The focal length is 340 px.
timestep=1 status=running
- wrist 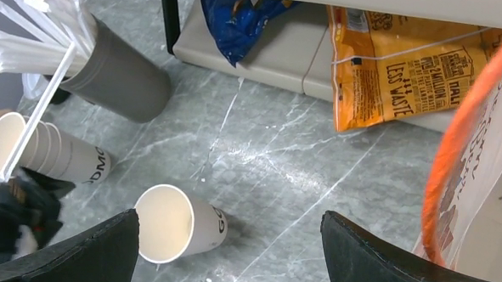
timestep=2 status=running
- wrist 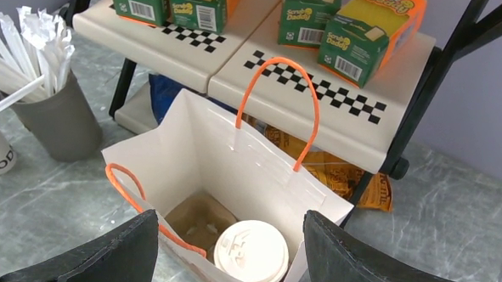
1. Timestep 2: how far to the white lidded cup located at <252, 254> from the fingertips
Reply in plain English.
From the end effector fingertips to the white lidded cup located at <252, 254> it is 10.2 inches.
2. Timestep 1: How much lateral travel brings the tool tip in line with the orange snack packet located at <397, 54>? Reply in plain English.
I need to move sideways to line up with the orange snack packet located at <397, 54>, and the move is 6.7 inches to the right.
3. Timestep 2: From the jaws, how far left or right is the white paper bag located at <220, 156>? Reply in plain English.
The side offset from the fingertips to the white paper bag located at <220, 156> works out to 0.9 inches to the left.
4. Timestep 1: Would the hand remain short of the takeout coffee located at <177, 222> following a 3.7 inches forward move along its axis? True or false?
True
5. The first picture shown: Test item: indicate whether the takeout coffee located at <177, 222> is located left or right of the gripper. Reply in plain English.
To grasp the takeout coffee located at <177, 222>, the jaws have to slide left.
